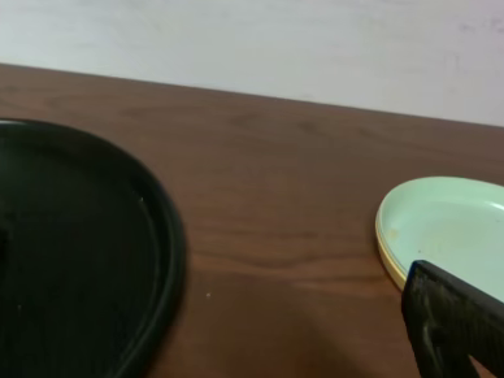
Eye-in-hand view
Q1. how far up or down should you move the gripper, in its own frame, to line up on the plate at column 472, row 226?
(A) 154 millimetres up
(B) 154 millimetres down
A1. B

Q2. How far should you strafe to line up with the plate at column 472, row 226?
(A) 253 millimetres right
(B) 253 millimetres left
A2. A

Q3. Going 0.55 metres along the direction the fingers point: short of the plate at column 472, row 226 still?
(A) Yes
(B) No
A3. B

